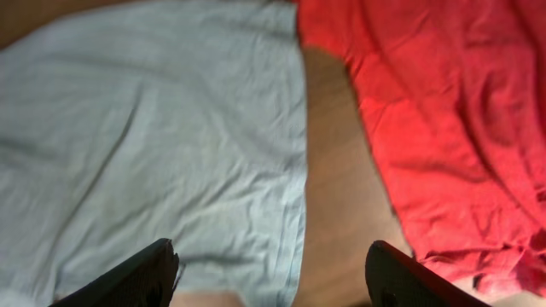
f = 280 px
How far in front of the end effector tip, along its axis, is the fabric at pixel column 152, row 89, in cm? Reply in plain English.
That'd be 30.1 cm.

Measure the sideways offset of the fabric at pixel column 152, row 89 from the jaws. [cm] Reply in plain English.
Around 16.1 cm to the left.

